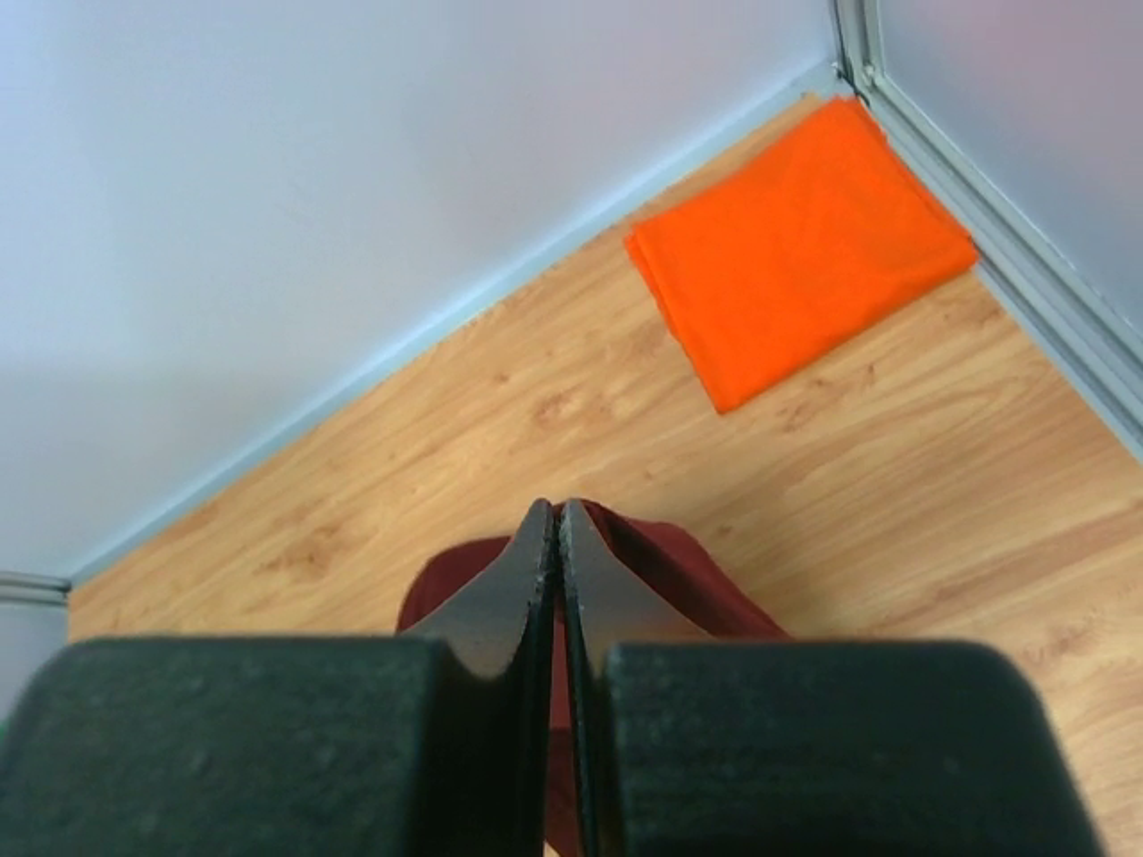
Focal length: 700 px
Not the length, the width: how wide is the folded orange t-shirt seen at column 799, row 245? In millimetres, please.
Somewhere near 232 millimetres.
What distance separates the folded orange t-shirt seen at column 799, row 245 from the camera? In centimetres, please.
It's roughly 58 centimetres from the lens.
